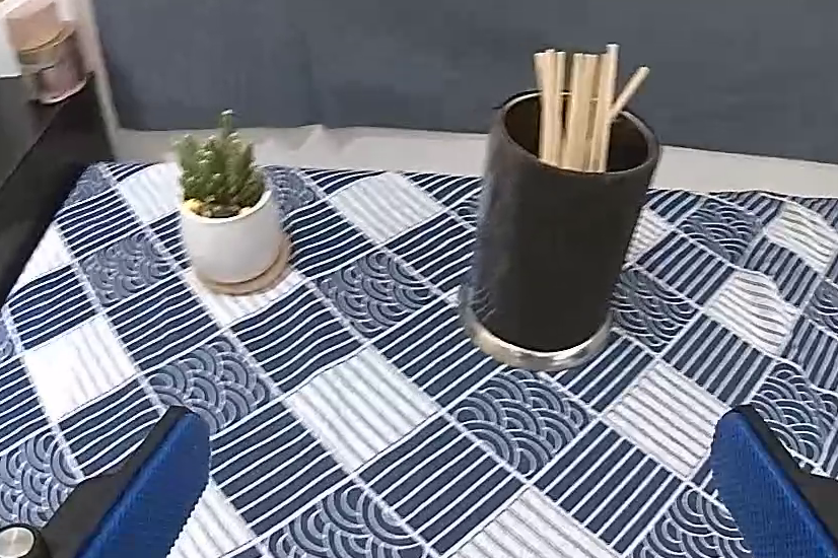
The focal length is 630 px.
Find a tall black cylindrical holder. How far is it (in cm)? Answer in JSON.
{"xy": [552, 232], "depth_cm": 36.0}
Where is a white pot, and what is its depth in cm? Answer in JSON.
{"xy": [231, 251], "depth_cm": 42.5}
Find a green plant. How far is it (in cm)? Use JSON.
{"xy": [219, 178], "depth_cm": 41.1}
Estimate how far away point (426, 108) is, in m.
0.62
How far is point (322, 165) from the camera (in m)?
0.66
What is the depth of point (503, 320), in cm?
41.7
